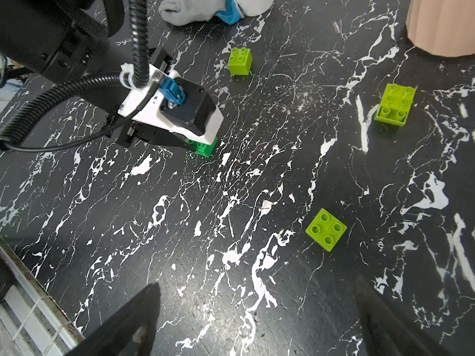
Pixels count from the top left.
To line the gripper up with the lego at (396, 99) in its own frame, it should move 16.5 centimeters right and 6.1 centimeters up.
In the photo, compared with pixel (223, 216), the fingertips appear lower.
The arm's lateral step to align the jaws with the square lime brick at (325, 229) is 7.1 centimeters right.
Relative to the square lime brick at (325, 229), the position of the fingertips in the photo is lower.
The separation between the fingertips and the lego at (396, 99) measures 26.3 centimeters.
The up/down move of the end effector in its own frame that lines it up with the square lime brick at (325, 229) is 5.4 centimeters down.
